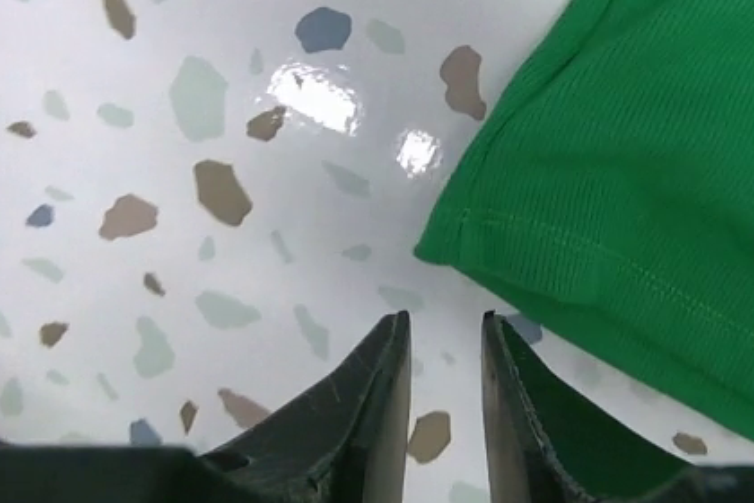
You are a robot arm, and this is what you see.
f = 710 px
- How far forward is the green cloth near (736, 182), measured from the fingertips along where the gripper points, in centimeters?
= 4.4
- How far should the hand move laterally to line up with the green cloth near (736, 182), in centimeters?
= right 7.3
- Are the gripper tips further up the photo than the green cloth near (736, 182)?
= no
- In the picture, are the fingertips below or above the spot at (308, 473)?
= above
